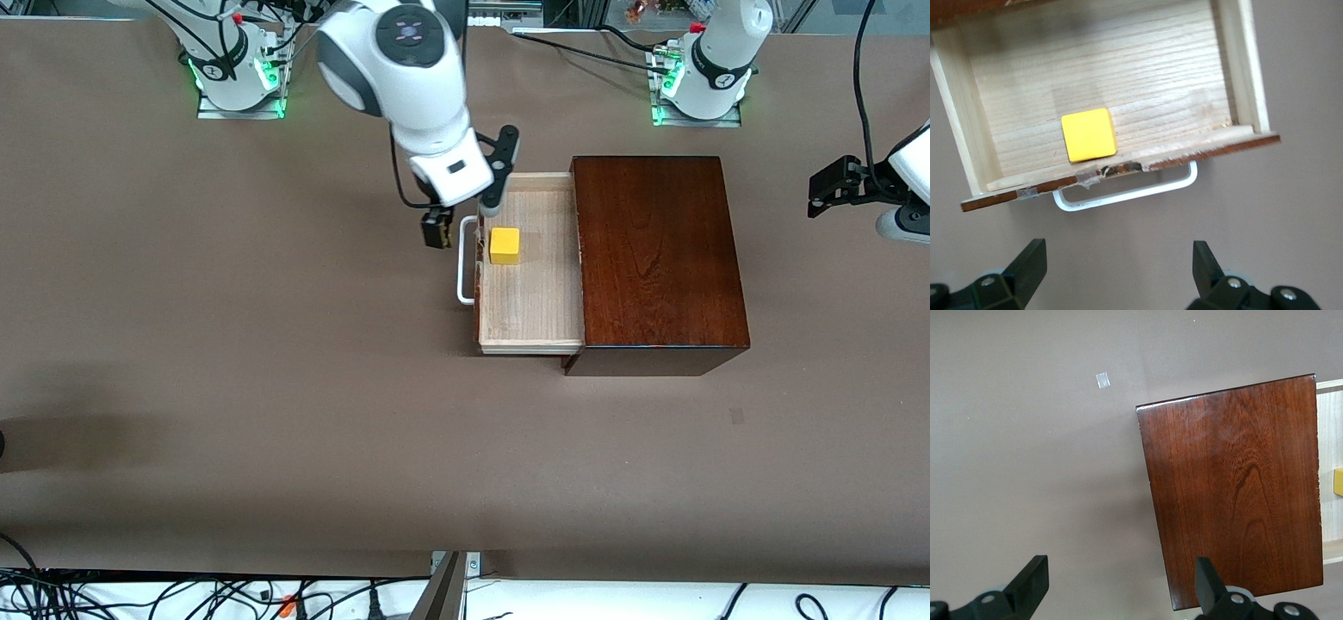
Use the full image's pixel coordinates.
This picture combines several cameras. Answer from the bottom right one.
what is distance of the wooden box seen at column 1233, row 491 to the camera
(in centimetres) 37.7 centimetres
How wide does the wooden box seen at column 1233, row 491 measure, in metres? 0.251 metres
